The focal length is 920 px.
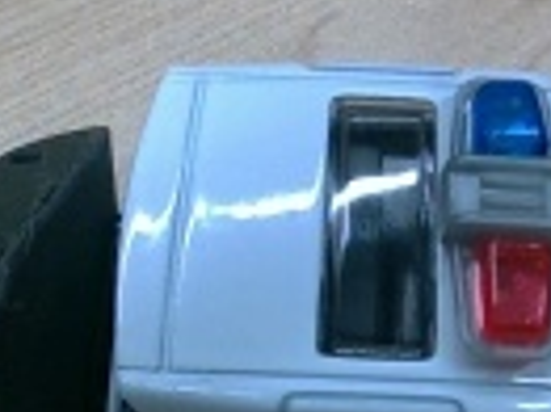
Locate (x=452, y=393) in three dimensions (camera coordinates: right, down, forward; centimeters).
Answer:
(1.5, 1.6, 7.4)

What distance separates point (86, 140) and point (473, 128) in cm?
3.7

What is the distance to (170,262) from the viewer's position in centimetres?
8.3

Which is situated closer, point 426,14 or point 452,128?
point 452,128

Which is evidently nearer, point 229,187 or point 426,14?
point 229,187

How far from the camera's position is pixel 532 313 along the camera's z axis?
0.242 feet

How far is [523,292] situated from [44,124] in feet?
0.227

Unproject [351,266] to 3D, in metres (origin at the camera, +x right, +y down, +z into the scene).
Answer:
(0.007, 0.005, 0.082)

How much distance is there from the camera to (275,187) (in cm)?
8.5

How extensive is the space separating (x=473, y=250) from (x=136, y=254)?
30 millimetres

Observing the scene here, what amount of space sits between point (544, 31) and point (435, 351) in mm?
61

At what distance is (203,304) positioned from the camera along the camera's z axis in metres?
0.080

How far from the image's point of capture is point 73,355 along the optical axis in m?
0.084

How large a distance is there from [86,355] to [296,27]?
0.056 m

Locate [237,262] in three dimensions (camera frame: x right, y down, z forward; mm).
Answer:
(-3, 5, 82)

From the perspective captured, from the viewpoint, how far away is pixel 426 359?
0.076 metres

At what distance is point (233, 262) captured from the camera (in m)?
0.082

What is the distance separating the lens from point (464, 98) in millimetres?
87

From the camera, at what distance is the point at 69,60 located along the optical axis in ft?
0.404
